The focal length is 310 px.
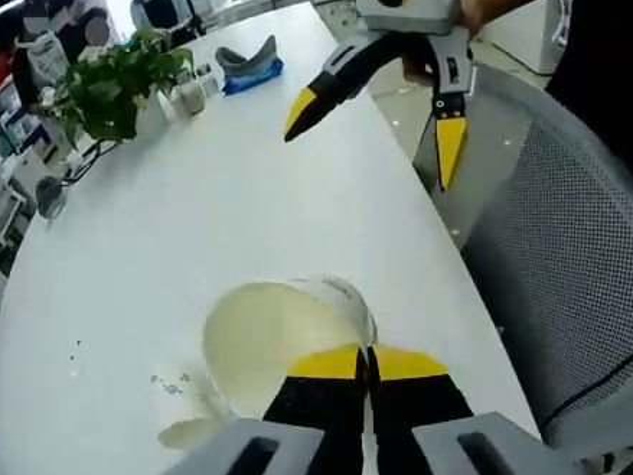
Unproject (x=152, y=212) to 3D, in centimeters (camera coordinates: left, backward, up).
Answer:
(30.8, -50.9, 3.6)

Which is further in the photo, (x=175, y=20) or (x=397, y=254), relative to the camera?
(x=175, y=20)

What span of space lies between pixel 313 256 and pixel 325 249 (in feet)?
0.054

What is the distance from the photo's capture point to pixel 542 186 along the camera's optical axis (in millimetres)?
238

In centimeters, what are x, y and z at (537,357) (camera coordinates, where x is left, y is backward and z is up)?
(-22.2, -24.1, -13.6)

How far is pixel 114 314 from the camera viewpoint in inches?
15.40

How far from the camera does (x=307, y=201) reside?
42.1cm

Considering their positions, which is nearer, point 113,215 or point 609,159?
point 609,159

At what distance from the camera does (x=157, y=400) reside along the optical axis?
236 mm

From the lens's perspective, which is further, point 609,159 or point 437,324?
point 437,324

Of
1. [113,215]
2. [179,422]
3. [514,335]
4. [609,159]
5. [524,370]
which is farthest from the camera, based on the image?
[113,215]

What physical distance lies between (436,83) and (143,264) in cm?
46.9

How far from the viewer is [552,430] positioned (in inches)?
6.77

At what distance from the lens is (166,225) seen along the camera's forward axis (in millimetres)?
473

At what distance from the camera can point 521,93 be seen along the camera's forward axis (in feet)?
0.772

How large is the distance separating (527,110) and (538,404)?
0.309 metres

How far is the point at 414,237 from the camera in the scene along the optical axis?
342 mm

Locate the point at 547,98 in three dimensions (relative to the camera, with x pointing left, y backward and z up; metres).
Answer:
(-0.218, -0.207, 0.129)

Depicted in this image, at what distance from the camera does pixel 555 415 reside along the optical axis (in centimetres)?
17.3

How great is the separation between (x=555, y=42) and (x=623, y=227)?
85.72 inches

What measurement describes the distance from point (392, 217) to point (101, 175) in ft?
2.585

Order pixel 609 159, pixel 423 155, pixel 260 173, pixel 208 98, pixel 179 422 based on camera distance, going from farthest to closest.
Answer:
pixel 208 98 > pixel 260 173 > pixel 423 155 > pixel 179 422 > pixel 609 159

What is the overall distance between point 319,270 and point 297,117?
0.579 feet
